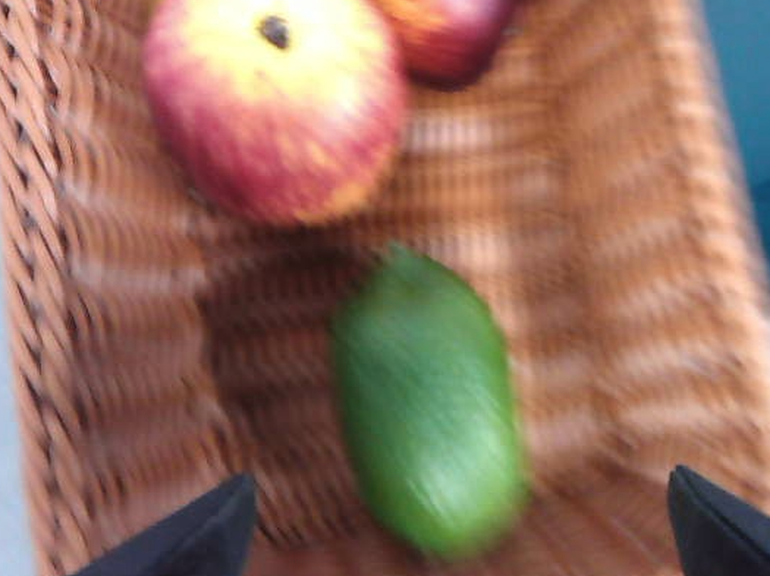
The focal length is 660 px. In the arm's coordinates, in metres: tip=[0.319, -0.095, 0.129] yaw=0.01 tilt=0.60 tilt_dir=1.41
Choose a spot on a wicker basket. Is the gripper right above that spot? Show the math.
Wicker basket: at (43, 343)
Where the gripper would land: (446, 488)
Offset right in the image ≈ -0.097 m
Offset up in the image ≈ 0.034 m
Image right, in the arm's axes = (cos(yaw), sin(yaw)) = (cos(0.01), sin(0.01)) = (1.000, 0.010)
Image up, in the arm's axes = (-sin(yaw), cos(yaw)) = (-0.010, 1.000)
Move = offset right × image right + offset up × image up = -0.097 × (1.000, 0.010) + 0.034 × (-0.010, 1.000) = (-0.097, 0.033) m
Goal = tip + move = (0.319, -0.095) + (-0.097, 0.033) = (0.222, -0.062) m
Distance to move = √((-0.097)² + 0.033²) = 0.102 m
Lined up (within 0.02 m)? 0.102 ≥ 0.02, so no
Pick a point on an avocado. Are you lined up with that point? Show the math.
Avocado: at (424, 409)
Where the gripper would land: (446, 488)
Offset right in the image ≈ -0.006 m
Offset up in the image ≈ 0.019 m
Image right, in the arm's axes = (cos(yaw), sin(yaw)) = (cos(0.01), sin(0.01)) = (1.000, 0.010)
Image up, in the arm's axes = (-sin(yaw), cos(yaw)) = (-0.010, 1.000)
Move = offset right × image right + offset up × image up = -0.006 × (1.000, 0.010) + 0.019 × (-0.010, 1.000) = (-0.006, 0.019) m
Goal = tip + move = (0.319, -0.095) + (-0.006, 0.019) = (0.313, -0.076) m
Distance to move = √((-0.006)² + 0.019²) = 0.01992 m
Lined up (within 0.02 m)? 0.01992 < 0.02, so yes
